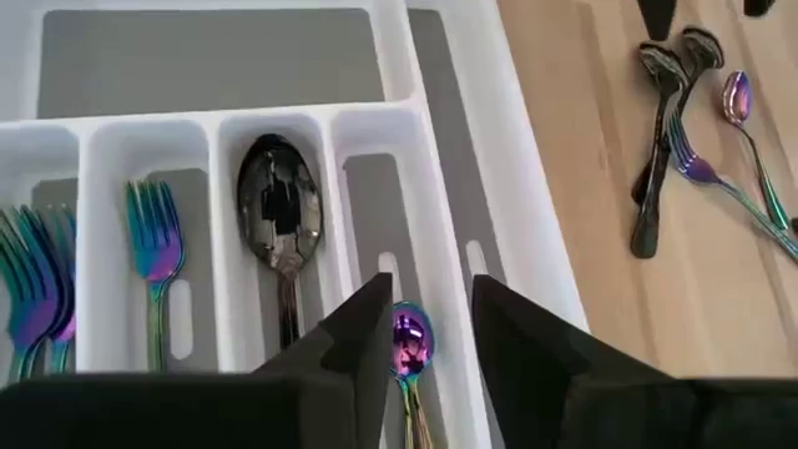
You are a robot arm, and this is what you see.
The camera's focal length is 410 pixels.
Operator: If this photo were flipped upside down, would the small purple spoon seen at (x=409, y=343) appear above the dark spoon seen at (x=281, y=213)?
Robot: yes
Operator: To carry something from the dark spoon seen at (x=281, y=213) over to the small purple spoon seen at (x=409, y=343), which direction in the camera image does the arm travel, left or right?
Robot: right
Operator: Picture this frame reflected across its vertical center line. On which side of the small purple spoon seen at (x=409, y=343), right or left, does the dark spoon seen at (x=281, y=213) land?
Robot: right
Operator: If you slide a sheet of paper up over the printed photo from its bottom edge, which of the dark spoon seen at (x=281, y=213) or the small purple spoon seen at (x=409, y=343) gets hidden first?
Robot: the small purple spoon
